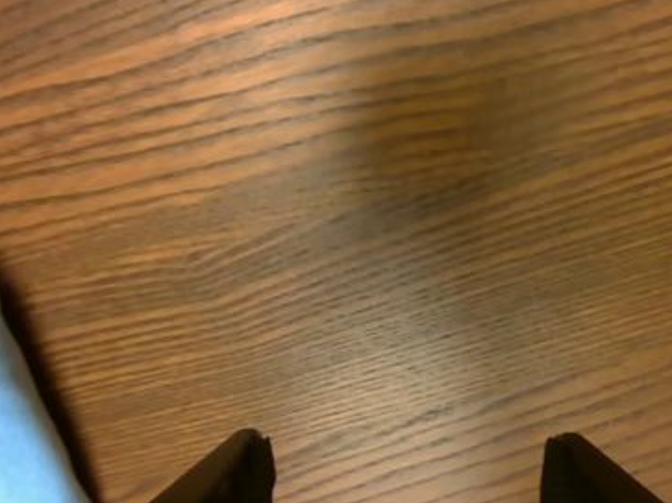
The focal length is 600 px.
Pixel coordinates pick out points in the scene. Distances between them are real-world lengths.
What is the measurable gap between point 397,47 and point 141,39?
0.082m

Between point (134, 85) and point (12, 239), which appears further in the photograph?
point (12, 239)

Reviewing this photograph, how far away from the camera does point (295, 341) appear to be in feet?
0.770

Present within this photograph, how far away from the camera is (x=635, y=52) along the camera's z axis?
0.607 feet

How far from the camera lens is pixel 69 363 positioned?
0.810ft

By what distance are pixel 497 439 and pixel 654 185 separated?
11.9cm

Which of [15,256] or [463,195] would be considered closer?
[463,195]

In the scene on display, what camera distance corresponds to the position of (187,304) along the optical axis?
0.764ft

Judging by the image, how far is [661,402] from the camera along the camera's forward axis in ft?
0.759

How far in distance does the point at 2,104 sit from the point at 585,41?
19.3cm

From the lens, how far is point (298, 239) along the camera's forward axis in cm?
22.0

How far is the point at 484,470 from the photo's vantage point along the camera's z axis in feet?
0.821

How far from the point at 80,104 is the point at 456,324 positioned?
152 mm

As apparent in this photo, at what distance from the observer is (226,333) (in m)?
0.236

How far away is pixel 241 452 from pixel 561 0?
16.7 cm

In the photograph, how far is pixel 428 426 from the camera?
24.4 centimetres

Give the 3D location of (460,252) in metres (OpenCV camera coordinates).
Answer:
(0.046, 0.000, 0.216)

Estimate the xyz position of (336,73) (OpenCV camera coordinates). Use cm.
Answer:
(0.1, -5.8, 19.7)

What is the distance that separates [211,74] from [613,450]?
0.706 feet

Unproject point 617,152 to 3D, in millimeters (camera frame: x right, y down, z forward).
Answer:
(97, -34, 197)

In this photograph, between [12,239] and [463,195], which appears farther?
[12,239]
